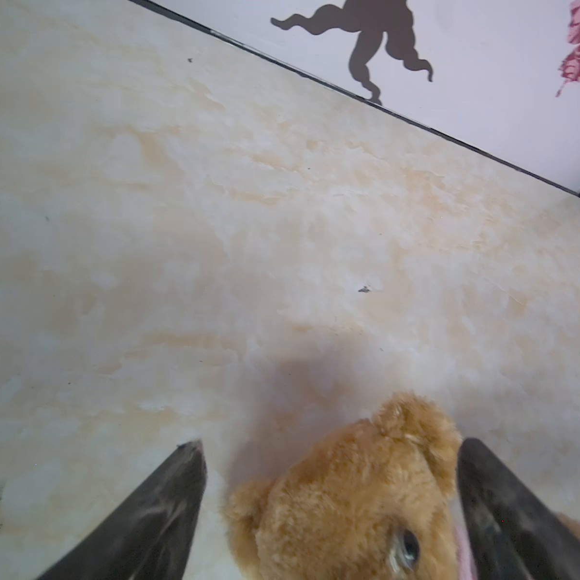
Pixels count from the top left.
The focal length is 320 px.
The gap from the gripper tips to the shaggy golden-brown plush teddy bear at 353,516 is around 9.0 cm.
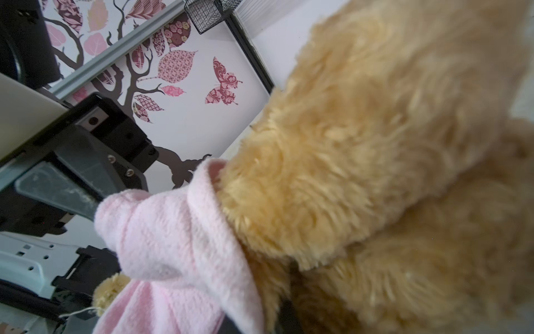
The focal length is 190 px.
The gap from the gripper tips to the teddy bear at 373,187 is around 7.0 cm.
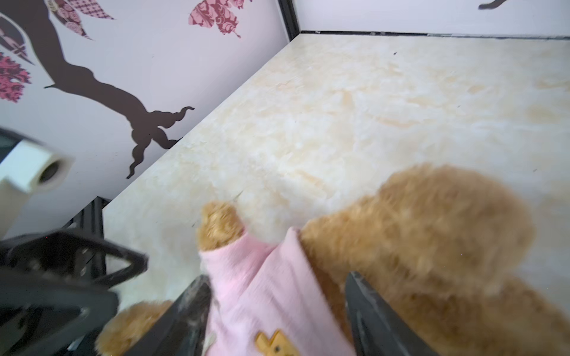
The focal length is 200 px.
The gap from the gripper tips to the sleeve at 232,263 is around 6.8 cm.
